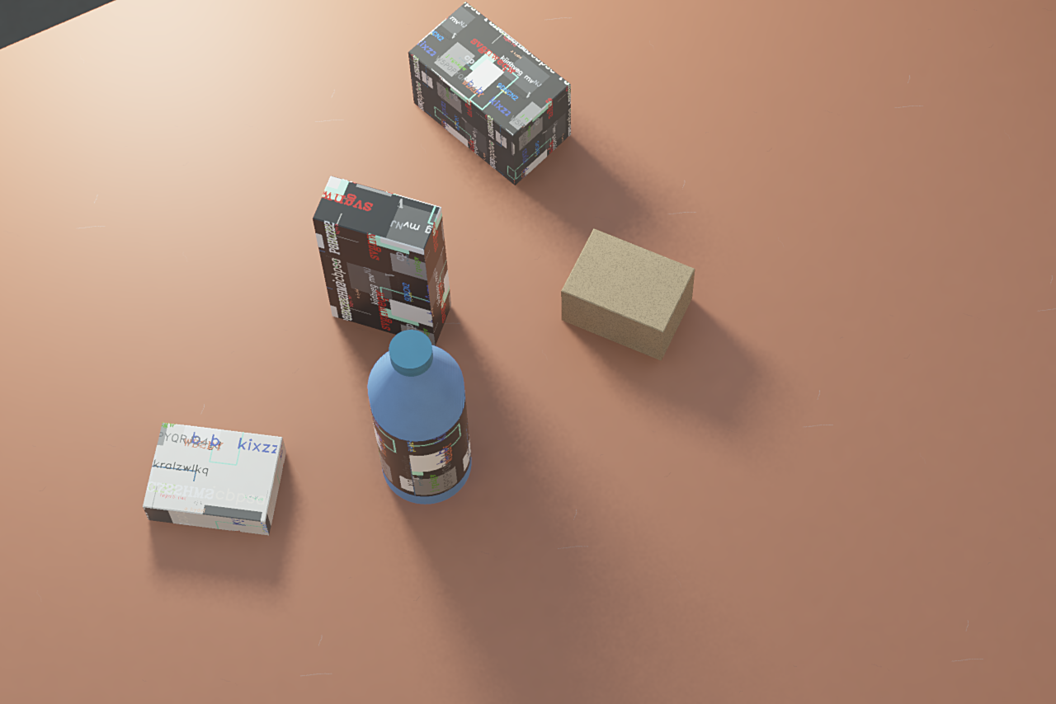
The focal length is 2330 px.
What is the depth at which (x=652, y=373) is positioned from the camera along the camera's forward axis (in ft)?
5.960

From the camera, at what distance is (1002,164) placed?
6.216ft

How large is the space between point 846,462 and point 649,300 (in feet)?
0.640

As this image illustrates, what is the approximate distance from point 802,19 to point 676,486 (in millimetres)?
443

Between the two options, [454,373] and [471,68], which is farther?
[471,68]

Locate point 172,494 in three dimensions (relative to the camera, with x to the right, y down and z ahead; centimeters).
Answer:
(-26.7, 10.7, 174.8)

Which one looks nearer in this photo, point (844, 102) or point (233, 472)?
point (233, 472)

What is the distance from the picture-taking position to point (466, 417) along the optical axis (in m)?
1.704

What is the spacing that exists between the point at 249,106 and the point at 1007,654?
2.482 ft

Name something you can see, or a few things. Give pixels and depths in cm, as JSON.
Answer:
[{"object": "box", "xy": [383, 259], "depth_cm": 172.4}]

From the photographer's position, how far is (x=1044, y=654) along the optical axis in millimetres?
1709

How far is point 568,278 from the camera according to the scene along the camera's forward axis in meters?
1.799

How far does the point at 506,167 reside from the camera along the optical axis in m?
1.880

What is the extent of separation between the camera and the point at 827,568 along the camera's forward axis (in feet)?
5.716

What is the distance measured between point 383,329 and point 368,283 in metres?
0.074

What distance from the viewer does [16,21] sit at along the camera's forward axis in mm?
2921

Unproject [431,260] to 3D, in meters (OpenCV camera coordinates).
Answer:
(-0.071, -0.068, 1.726)

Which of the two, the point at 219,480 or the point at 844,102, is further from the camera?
the point at 844,102
